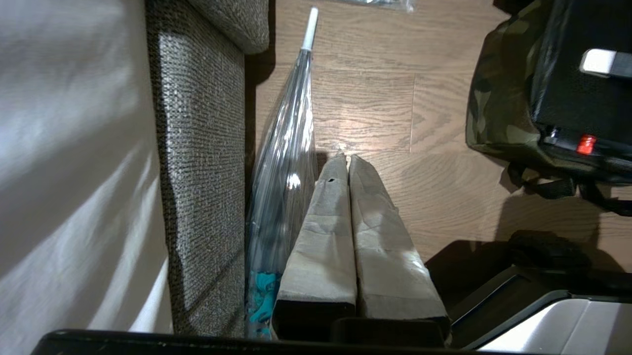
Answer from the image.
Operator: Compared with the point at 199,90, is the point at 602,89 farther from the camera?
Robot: yep
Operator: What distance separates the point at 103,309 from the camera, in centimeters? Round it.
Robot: approx. 17 centimeters
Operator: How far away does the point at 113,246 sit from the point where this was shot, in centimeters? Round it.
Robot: approx. 18 centimeters
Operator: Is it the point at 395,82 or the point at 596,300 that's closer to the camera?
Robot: the point at 596,300
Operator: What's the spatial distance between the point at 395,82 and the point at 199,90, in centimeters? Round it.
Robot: approx. 37 centimeters
